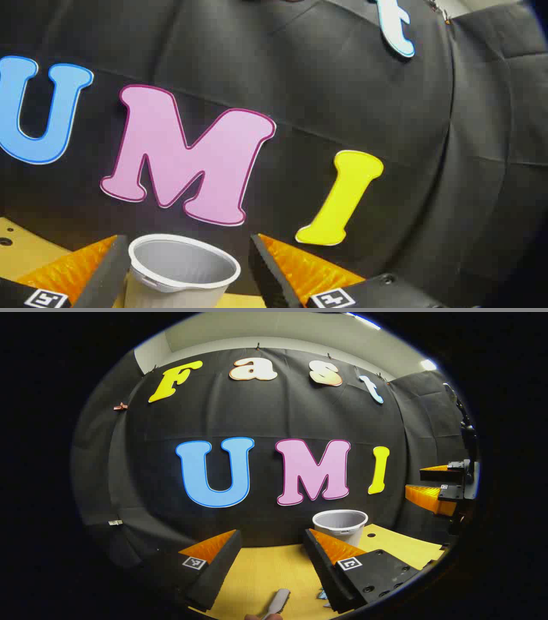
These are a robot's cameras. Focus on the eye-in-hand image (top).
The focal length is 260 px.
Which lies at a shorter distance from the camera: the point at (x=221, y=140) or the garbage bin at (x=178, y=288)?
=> The garbage bin at (x=178, y=288)
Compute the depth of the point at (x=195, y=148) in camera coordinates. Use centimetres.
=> Approx. 51.1 centimetres
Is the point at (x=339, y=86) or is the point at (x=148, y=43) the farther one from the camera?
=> The point at (x=339, y=86)
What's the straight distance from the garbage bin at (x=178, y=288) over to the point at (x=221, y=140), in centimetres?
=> Approx. 34.4 centimetres
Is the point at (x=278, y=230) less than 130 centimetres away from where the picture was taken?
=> Yes
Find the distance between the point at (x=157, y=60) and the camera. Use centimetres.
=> Approx. 46.5 centimetres
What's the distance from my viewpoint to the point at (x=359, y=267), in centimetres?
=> Approx. 73.4 centimetres
